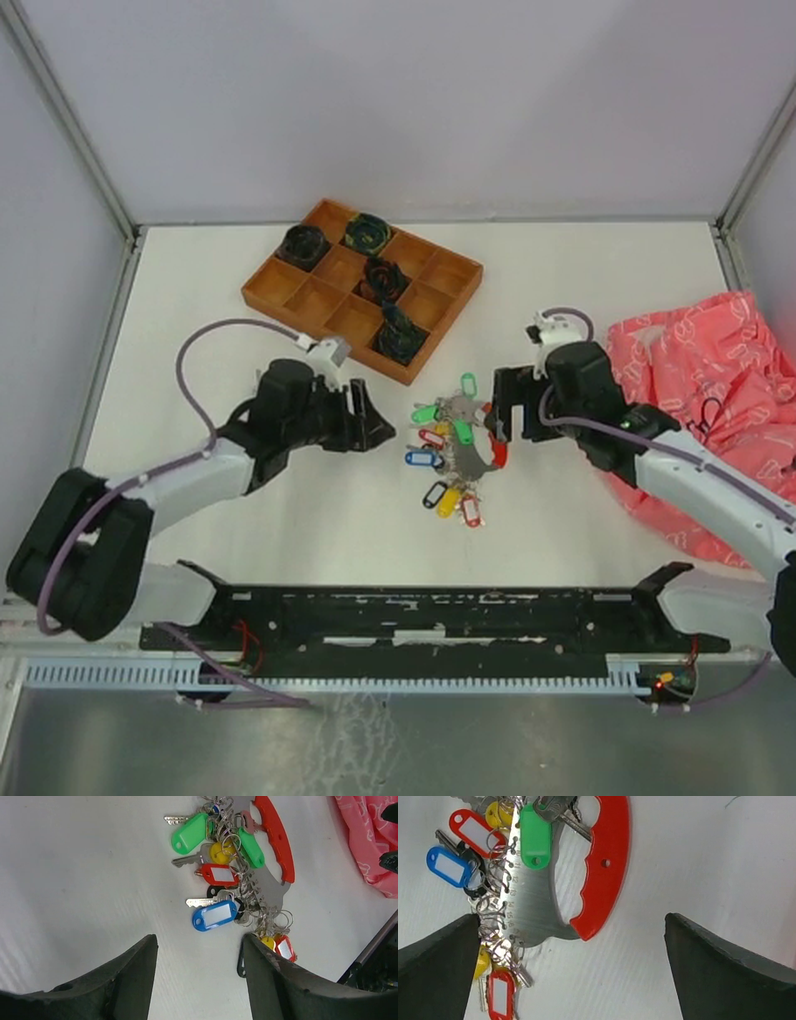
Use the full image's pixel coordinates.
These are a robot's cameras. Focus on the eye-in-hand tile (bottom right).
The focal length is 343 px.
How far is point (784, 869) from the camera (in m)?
0.22
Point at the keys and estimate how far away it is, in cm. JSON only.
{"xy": [471, 828], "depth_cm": 26.6}
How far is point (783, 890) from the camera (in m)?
0.22
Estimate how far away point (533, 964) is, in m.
0.27
